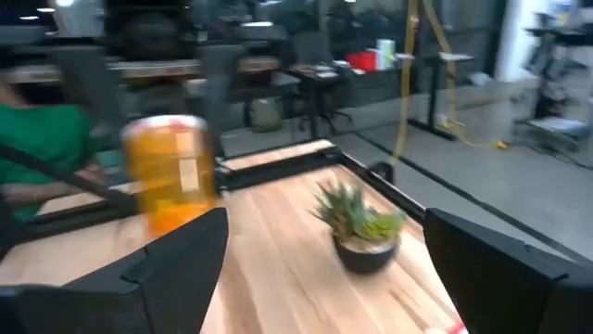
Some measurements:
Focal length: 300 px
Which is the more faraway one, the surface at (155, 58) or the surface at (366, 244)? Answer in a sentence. Of the two, the surface at (155, 58) and the surface at (366, 244), the farther is the surface at (366, 244).
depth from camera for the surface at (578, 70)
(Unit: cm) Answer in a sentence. The surface at (578, 70) appears at a camera distance of 284.5 centimeters.
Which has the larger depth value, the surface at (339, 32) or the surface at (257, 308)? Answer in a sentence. Between the surface at (339, 32) and the surface at (257, 308), the one lying at greater depth is the surface at (339, 32).
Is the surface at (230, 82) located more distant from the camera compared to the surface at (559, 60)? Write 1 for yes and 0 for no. 0
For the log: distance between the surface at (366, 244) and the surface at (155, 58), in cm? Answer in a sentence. As the crow flies, the surface at (366, 244) to the surface at (155, 58) is 34.0 centimeters.
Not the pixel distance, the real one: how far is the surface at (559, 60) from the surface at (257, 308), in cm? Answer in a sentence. The surface at (559, 60) and the surface at (257, 308) sit about 377.4 centimeters from each other.
